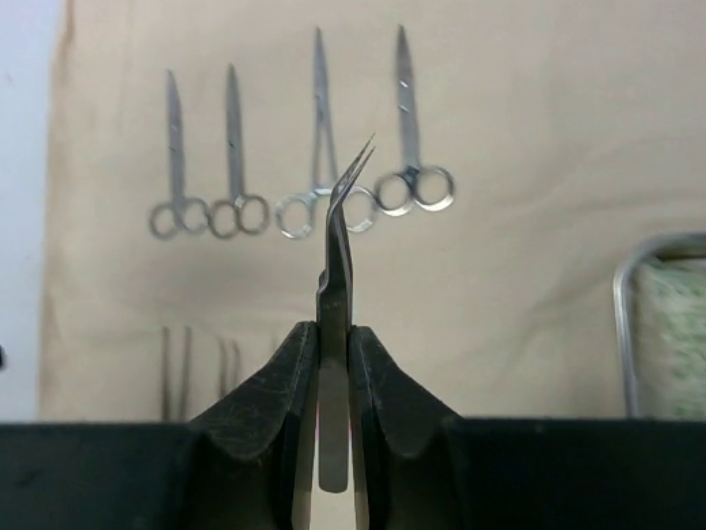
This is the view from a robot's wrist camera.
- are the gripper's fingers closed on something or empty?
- closed on a metal tool
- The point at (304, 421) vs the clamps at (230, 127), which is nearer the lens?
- the point at (304, 421)
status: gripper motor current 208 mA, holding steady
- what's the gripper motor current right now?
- the gripper motor current is 208 mA.
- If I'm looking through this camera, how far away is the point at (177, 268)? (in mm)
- approx. 403 mm
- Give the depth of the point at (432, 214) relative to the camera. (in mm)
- approx. 354 mm
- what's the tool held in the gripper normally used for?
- picking up small things
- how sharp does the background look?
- a bit soft and blurry
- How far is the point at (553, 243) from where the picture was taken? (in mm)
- approx. 331 mm
